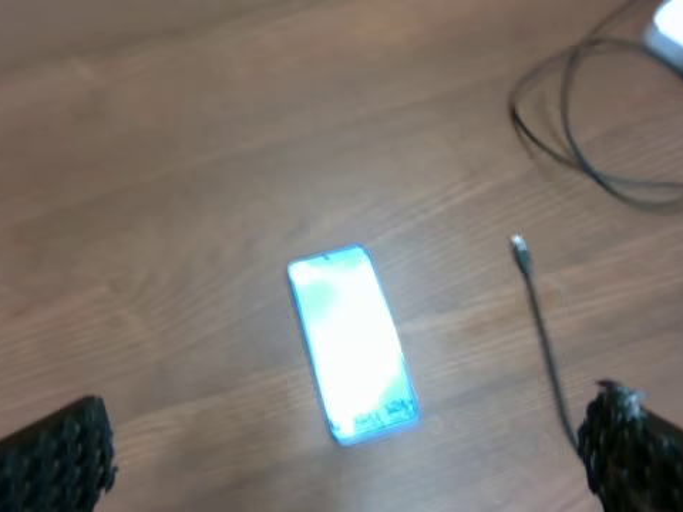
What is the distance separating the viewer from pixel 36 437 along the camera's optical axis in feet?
0.221

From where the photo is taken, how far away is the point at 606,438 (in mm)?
91

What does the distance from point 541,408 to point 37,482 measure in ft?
1.352

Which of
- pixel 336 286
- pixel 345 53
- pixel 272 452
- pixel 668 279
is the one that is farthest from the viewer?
pixel 345 53

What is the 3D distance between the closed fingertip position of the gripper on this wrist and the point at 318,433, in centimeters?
31.1

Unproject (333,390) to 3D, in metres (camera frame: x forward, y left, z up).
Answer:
(0.387, 0.007, -0.113)

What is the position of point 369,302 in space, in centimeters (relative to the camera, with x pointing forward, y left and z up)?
(41.1, -2.4, -4.1)

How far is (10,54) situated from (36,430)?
55.8 centimetres

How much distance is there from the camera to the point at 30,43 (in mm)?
480

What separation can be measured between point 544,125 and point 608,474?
0.465m

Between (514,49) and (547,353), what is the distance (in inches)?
13.13

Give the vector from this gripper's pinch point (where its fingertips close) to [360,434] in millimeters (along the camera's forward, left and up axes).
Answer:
(283, -18, -112)

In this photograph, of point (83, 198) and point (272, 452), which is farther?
point (83, 198)

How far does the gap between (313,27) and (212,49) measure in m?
0.113

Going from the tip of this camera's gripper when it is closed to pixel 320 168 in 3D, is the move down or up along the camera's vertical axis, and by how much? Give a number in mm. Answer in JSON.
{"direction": "up", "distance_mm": 120}

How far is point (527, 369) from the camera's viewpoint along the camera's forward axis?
1.345ft

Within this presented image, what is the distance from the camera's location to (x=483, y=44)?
1.689 ft

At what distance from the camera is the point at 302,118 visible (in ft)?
1.551

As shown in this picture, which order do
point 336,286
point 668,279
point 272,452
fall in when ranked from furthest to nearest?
point 668,279 > point 336,286 > point 272,452

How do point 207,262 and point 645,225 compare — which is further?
point 645,225

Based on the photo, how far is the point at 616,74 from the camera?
0.513 metres

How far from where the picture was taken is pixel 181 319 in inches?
15.94

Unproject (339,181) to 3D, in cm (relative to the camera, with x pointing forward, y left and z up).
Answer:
(45.4, 0.2, 7.3)

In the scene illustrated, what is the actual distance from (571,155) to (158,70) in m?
0.439

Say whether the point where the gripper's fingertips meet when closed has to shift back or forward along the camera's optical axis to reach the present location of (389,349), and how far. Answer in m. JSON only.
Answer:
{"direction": "forward", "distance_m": 0.305}

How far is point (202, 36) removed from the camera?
49.7cm

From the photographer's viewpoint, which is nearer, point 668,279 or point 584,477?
point 584,477
